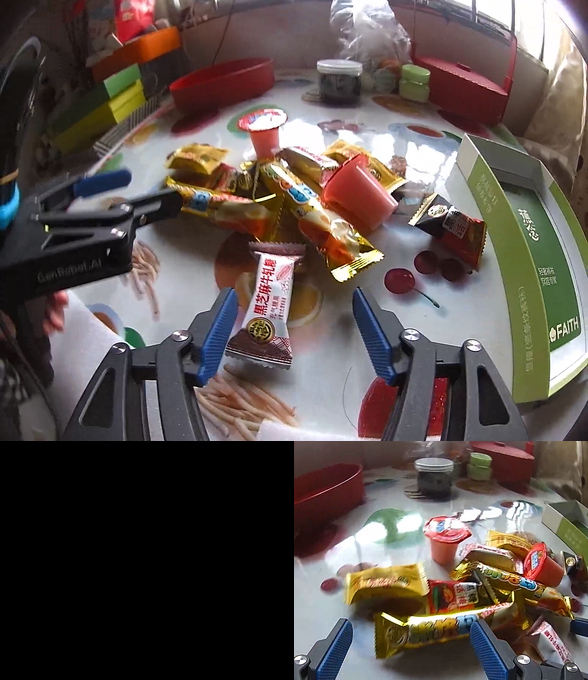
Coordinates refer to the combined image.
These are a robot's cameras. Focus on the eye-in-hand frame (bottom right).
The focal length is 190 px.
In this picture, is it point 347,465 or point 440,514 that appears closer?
point 440,514

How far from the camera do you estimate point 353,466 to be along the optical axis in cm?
34.0

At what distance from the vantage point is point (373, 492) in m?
0.344

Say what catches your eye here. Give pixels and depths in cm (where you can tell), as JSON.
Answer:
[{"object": "yellow packet", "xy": [385, 583], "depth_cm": 16.2}, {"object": "red oval basin", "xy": [317, 494]}, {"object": "glossy patterned table", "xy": [295, 612], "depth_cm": 14.6}, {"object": "red packet", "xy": [453, 597], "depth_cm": 16.3}, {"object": "lidded jar", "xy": [434, 479], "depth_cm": 31.4}, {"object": "long gold snack bar", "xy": [432, 629], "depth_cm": 13.0}]

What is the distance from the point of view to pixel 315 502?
226 millimetres

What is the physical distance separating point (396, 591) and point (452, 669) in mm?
85

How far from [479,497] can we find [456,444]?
0.163 meters

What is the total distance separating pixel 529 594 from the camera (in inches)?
6.36

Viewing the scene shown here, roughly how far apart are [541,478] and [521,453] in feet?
0.962

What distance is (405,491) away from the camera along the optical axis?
1.135 feet

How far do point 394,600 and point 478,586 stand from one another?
0.079 meters

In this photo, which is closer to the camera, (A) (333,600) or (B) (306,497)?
(A) (333,600)

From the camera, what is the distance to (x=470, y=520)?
0.279 metres

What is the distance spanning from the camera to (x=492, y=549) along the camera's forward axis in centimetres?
20.6

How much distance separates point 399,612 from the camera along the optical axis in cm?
16.3

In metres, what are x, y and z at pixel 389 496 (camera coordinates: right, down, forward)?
(-0.094, -0.121, 0.327)

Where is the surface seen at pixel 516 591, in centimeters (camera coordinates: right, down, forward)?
(7.1, 2.7, 16.2)

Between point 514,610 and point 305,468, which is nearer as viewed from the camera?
point 514,610
